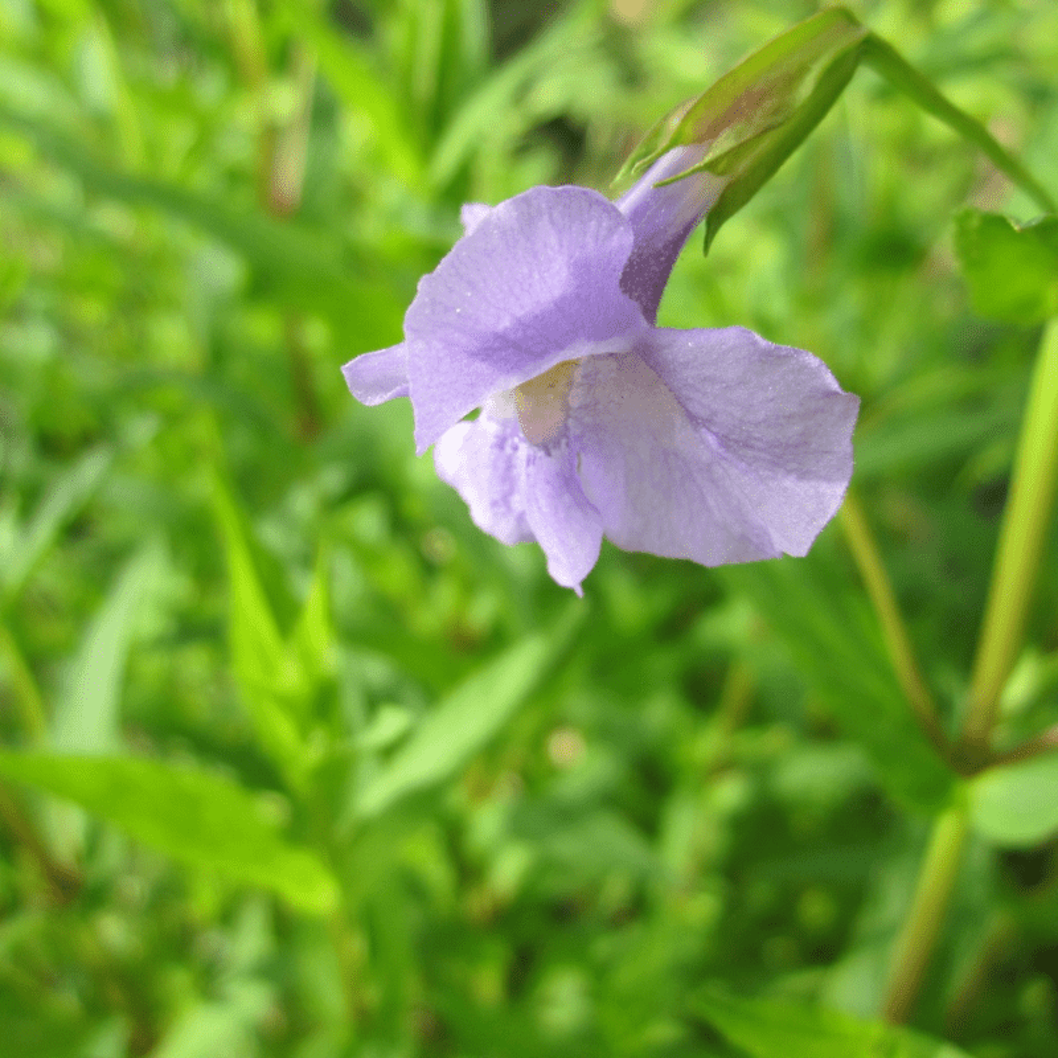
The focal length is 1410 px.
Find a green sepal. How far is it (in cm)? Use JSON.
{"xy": [759, 109], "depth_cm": 6.5}
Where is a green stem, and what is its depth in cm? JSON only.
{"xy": [890, 619], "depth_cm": 8.3}
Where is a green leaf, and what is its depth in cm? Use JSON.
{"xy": [258, 644], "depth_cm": 8.7}
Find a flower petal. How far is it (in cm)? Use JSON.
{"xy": [713, 445], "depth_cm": 6.1}
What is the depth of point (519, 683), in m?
0.098
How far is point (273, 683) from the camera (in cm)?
8.7
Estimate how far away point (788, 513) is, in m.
0.060
